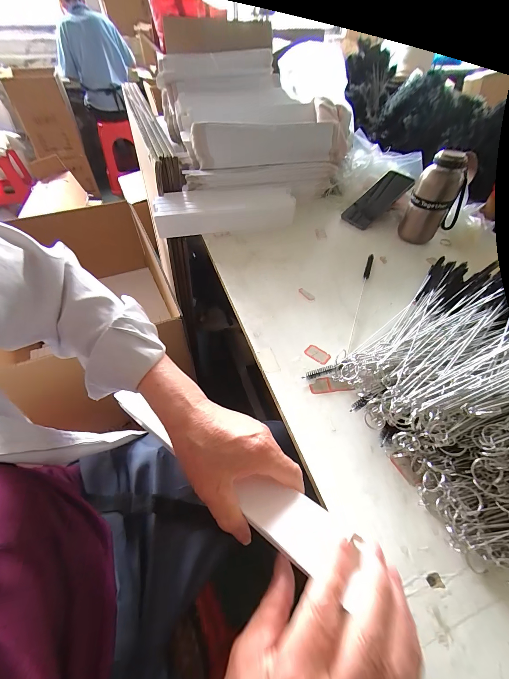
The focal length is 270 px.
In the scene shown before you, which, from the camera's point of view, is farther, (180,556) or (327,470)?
(180,556)

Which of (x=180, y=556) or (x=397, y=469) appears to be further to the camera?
(x=180, y=556)

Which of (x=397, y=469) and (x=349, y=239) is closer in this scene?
(x=397, y=469)

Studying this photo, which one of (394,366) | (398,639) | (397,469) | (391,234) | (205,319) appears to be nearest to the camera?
(398,639)

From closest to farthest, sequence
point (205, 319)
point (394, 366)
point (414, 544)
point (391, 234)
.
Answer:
point (414, 544) → point (394, 366) → point (391, 234) → point (205, 319)

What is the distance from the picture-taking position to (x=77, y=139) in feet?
6.680

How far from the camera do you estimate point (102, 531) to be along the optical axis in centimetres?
27.1

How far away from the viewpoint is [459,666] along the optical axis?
21.4 centimetres

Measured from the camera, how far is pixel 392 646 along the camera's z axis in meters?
0.162

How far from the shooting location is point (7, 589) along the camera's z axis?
177 mm

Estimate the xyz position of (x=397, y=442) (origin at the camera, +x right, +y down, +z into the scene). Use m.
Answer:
(0.156, 0.112, 0.299)

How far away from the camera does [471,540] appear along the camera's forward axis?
0.244 meters

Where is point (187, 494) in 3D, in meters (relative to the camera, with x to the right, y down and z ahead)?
(-0.096, 0.222, 0.393)

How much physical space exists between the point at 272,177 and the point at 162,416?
2.017 feet

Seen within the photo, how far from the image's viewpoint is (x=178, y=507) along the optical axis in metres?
0.381

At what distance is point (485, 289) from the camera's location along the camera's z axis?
0.371m

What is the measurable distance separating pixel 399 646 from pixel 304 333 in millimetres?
332

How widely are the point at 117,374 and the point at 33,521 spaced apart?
128mm

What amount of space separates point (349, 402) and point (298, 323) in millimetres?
152

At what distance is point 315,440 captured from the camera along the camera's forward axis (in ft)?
1.082

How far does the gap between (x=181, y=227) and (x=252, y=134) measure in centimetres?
25.3

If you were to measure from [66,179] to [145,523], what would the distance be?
2227mm

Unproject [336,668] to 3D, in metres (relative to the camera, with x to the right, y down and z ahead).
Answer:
(0.046, 0.186, 0.155)
